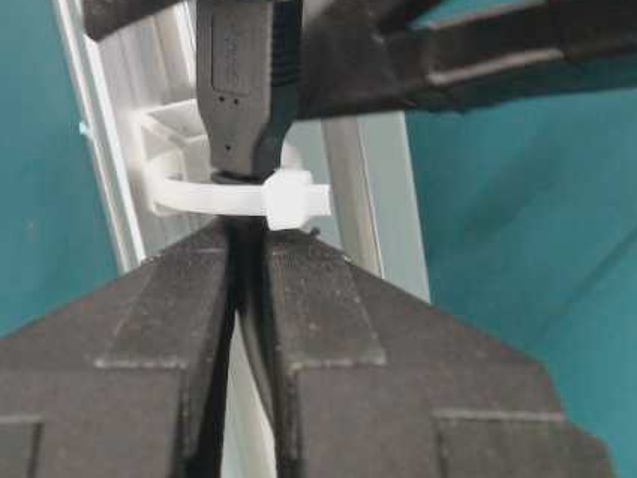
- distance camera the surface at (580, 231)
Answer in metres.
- It's 0.258 metres away.
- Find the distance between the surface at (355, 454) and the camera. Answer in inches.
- Roughly 2.9 inches from the viewpoint.
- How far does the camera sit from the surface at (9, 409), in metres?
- It's roughly 0.077 metres from the lens.
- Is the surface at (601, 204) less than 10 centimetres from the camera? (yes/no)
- No
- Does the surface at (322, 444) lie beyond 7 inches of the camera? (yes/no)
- No
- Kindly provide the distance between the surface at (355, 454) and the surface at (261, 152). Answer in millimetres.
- It's about 84 millimetres.
